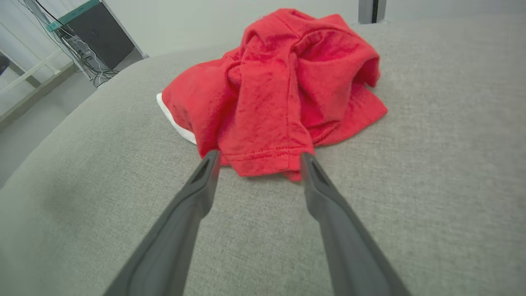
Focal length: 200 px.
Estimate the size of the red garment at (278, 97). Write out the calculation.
Physical span ≈ 16.0 cm
Edges: (201, 156), (359, 36)
Span in pixels = sqrt((359 - 201)^2 + (156 - 36)^2) = 198 px
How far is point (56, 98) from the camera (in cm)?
198.4
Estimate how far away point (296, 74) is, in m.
0.148
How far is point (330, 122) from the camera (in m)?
0.157
